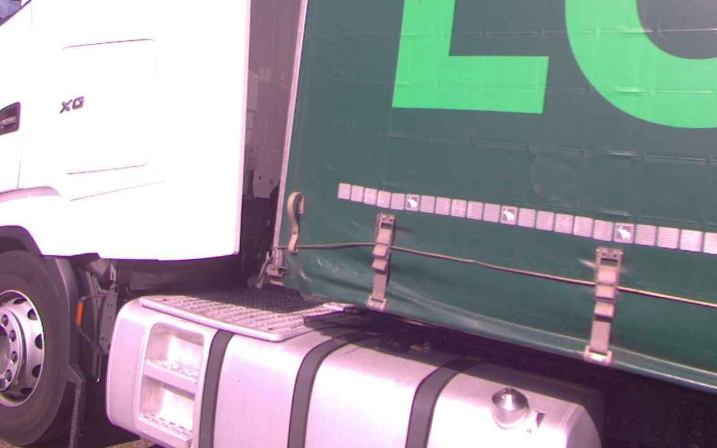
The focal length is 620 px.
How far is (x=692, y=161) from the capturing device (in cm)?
155

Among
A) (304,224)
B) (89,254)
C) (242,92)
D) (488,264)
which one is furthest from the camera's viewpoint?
(89,254)

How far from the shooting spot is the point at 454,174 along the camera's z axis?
1954 millimetres

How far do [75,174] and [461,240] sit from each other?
1.97m

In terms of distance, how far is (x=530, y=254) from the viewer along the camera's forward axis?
182 cm

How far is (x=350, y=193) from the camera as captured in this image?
2121 mm

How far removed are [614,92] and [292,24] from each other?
190 centimetres

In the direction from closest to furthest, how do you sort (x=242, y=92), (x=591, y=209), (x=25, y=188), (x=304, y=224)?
(x=591, y=209) < (x=304, y=224) < (x=242, y=92) < (x=25, y=188)

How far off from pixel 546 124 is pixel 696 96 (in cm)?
39

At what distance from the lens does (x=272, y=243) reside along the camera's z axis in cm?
257

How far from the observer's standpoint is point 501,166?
1.89 m

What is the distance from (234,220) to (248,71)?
1.85 feet

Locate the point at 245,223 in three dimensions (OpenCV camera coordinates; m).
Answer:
(-0.44, 0.00, 2.39)

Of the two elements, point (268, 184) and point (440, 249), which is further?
point (268, 184)

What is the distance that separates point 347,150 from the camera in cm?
211

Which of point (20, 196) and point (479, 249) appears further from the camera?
point (20, 196)

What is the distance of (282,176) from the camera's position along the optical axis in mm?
3169

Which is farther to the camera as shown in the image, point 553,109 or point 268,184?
point 268,184

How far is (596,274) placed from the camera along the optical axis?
1720 mm

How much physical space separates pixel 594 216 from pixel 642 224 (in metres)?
0.13

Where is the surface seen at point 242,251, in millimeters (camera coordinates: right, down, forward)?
(-445, 102, 2373)

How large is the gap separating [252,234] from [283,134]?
0.90 metres

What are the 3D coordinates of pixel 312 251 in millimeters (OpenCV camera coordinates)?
(-160, 90, 2155)
